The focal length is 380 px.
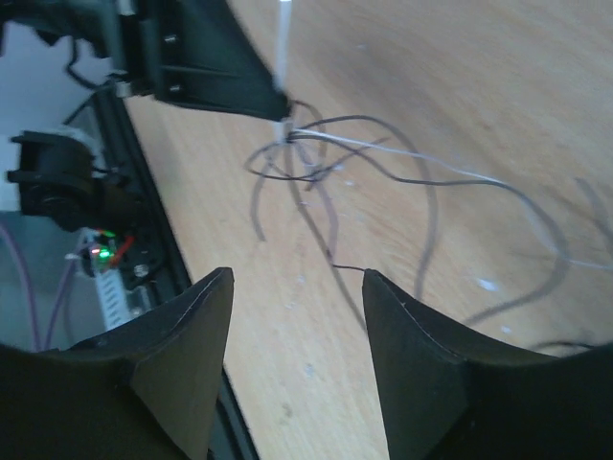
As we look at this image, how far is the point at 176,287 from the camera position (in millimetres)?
437

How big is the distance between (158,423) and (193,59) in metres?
0.209

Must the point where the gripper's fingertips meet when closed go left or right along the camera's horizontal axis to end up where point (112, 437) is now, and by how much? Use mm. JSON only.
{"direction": "left", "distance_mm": 25}

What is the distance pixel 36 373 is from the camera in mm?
41

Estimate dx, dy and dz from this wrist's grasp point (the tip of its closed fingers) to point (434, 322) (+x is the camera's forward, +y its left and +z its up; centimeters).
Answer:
(-5.8, -3.6, -0.4)

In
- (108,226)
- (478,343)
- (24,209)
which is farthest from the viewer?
(108,226)

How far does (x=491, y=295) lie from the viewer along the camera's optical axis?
293 millimetres

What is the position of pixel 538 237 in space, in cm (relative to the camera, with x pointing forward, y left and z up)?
(29.1, -17.9, -0.4)

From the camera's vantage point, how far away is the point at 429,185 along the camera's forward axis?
1.126ft

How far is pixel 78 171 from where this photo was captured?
0.398 metres

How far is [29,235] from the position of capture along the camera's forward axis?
624mm

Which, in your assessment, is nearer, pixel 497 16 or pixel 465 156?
pixel 465 156

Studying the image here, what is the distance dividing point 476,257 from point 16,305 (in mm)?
654

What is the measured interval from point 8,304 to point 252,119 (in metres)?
0.491

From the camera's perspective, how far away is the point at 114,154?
579 millimetres

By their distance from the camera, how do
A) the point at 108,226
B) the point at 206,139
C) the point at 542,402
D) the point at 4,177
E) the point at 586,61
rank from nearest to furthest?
the point at 542,402 < the point at 586,61 < the point at 4,177 < the point at 108,226 < the point at 206,139

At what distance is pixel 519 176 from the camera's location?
31.1cm

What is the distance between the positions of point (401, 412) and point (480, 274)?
0.776 ft

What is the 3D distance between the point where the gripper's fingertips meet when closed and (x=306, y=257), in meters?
0.227

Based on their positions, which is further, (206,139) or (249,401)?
(206,139)

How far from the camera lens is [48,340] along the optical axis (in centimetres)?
51.1

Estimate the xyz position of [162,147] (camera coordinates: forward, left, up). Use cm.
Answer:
(53.9, 21.1, 12.3)

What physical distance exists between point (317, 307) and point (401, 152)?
16.9 centimetres

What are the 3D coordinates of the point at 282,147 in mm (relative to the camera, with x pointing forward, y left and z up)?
(437, 31, 99)

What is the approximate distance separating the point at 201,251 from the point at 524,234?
1.084ft

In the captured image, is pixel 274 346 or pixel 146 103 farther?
pixel 146 103

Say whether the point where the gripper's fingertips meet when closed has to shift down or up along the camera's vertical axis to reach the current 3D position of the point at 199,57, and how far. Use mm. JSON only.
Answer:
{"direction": "up", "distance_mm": 121}
